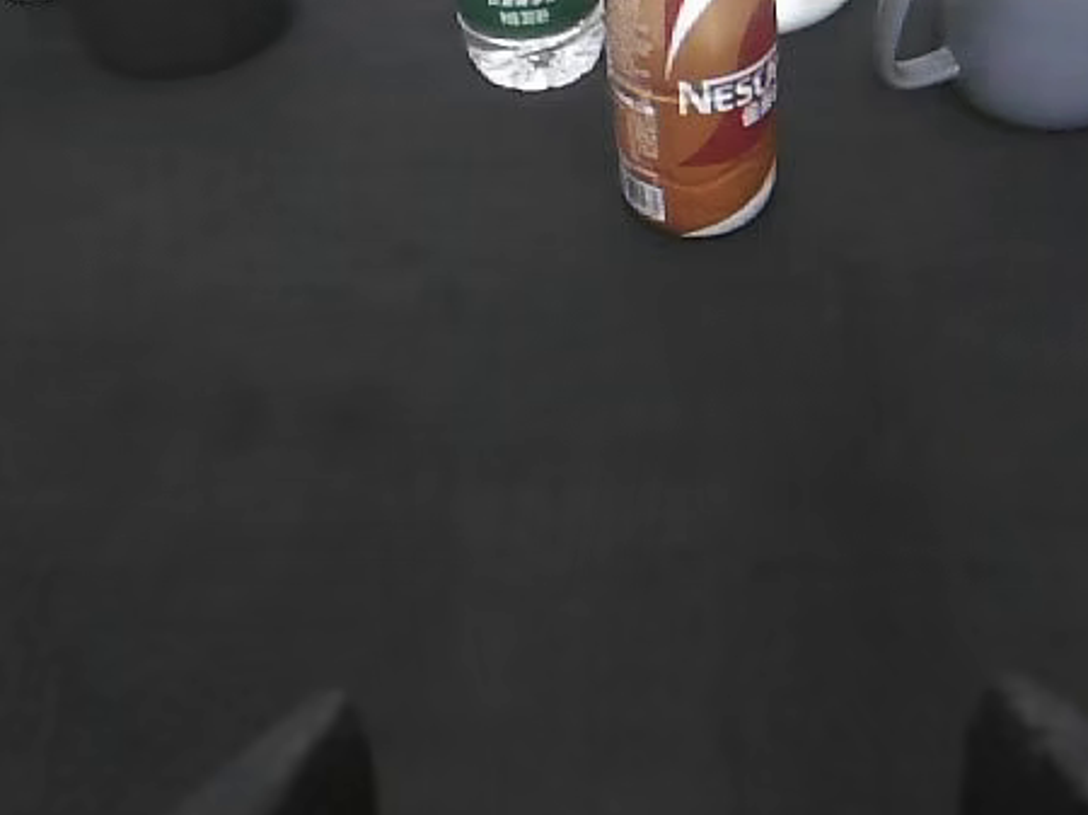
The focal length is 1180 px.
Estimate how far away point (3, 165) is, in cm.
44.5
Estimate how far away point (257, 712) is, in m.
0.298
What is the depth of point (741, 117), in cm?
37.1
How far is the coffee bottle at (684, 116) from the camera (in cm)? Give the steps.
Actual size ≈ 5.1 cm
Opposite edges: (612, 116), (772, 116)
Apparent size = 772 − 612 = 160 px
Depth = focal length × actual size ÷ apparent size = 1180 × 5.1 ÷ 160 = 37.6 cm
